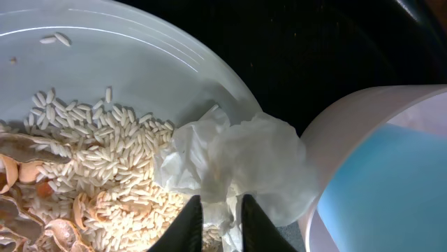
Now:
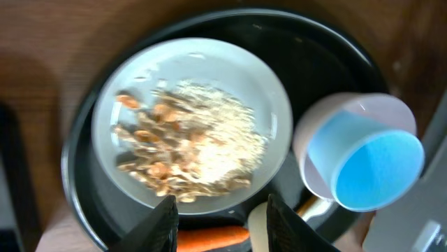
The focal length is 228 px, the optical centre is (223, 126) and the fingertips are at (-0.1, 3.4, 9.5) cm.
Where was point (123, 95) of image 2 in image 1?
out of view
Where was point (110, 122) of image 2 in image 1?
out of view
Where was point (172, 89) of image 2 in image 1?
[17, 117]
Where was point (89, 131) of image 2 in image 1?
out of view
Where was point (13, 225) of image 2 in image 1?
out of view
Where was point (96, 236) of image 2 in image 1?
out of view
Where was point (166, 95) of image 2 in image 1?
[7, 131]
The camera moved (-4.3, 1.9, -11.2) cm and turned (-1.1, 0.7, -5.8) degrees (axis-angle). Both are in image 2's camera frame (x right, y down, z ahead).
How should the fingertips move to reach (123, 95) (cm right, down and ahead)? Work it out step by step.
In image 1: out of view, so can't triangulate
Estimated depth ≈ 19.9 cm
Right of the camera ≈ -8.9 cm
Down from the camera ≈ -2.7 cm
Offset = (right, down, depth) - fingertips = (-8.9, -2.7, 19.9) - (-0.1, 3.4, 9.5) = (-8.8, -6.1, 10.4) cm
Is that point where the fingertips would close? no
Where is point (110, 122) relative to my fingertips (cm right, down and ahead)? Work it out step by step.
In image 1: out of view, so can't triangulate
Estimated depth ≈ 20.7 cm
Right of the camera ≈ -10.4 cm
Down from the camera ≈ -0.3 cm
Offset = (right, down, depth) - fingertips = (-10.4, -0.3, 20.7) - (-0.1, 3.4, 9.5) = (-10.3, -3.7, 11.2) cm
Is that point where the fingertips would close? no
